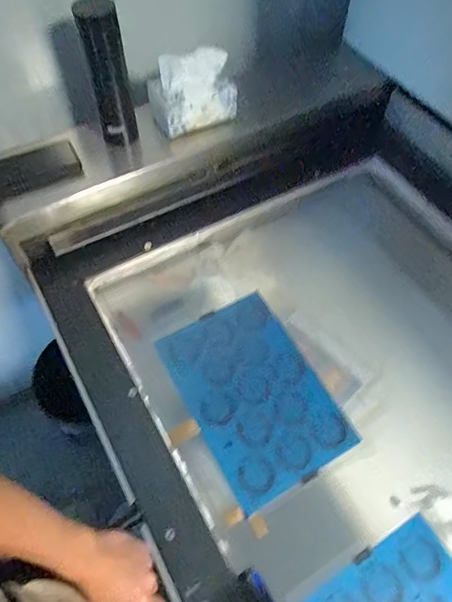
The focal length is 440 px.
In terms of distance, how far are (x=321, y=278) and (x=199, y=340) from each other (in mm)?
407

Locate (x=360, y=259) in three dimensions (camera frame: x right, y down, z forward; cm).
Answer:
(30.7, -9.5, 99.6)

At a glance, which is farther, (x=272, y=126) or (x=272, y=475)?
(x=272, y=126)

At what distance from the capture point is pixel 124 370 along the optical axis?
0.680 m

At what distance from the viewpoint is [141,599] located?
0.522 meters

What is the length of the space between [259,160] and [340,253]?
0.280 m

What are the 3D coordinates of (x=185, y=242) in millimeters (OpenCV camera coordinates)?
(-78, -112, 838)

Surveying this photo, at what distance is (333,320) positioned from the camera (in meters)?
1.009

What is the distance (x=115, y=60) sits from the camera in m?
0.876

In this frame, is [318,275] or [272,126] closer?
[272,126]

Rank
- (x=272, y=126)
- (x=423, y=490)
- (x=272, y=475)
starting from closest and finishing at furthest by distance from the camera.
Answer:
(x=272, y=475) → (x=423, y=490) → (x=272, y=126)

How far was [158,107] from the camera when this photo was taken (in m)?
0.800

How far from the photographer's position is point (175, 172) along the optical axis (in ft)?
2.687

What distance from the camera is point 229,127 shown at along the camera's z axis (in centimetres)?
85.6

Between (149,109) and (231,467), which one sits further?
(149,109)

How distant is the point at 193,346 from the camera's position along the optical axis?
0.730m

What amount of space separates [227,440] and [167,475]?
0.102 m

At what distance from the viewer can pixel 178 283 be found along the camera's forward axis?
1.000m

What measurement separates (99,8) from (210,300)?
1.927 ft

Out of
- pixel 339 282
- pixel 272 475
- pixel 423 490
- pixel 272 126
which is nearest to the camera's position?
pixel 272 475

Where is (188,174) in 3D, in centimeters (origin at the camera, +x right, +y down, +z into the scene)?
(-7.3, -24.5, 84.2)

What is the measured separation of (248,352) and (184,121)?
44.4 cm

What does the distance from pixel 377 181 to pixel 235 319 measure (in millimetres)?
500
